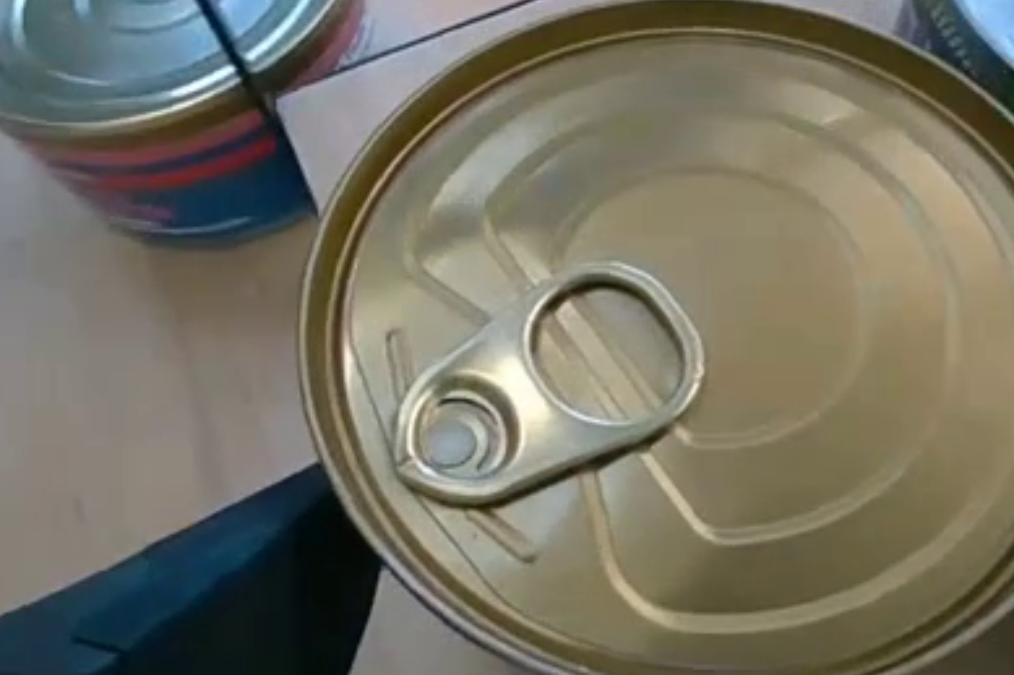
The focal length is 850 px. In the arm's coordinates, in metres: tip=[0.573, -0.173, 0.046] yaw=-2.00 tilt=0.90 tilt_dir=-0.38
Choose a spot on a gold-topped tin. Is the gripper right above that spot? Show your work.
Gold-topped tin: at (715, 345)
Going straight down, the gripper lands at: (704, 475)
Gap right in the picture ≈ 0.001 m
Gap up in the picture ≈ 0.004 m
Picture right, in the arm's axes = (cos(yaw), sin(yaw)) = (cos(-2.00), sin(-2.00)) = (-0.416, -0.909)
Picture up, in the arm's axes = (-sin(yaw), cos(yaw)) = (0.909, -0.416)
Move = gap right × picture right + gap up × picture up = 0.001 × (-0.416, -0.909) + 0.004 × (0.909, -0.416) = (0.003, -0.003) m
New position = tip + move = (0.573, -0.173) + (0.003, -0.003) = (0.576, -0.176) m
Length of the move = √(0.003² + (-0.003)²) = 0.004 m
Lined up (within 0.02 m)? 0.004 < 0.02, so yes
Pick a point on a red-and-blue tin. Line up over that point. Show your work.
Red-and-blue tin: at (142, 43)
Going straight down, the gripper lands at: (704, 475)
Gap right in the picture ≈ -0.102 m
Gap up in the picture ≈ 0.088 m
Picture right, in the arm's axes = (cos(yaw), sin(yaw)) = (cos(-2.00), sin(-2.00)) = (-0.416, -0.909)
Picture up, in the arm's axes = (-sin(yaw), cos(yaw)) = (0.909, -0.416)
Move = gap right × picture right + gap up × picture up = -0.102 × (-0.416, -0.909) + 0.088 × (0.909, -0.416) = (0.122, 0.056) m
New position = tip + move = (0.573, -0.173) + (0.122, 0.056) = (0.695, -0.117) m
Length of the move = √(0.122² + 0.056²) = 0.134 m
Already lined up (within 0.02 m)? 0.134 ≥ 0.02, so no
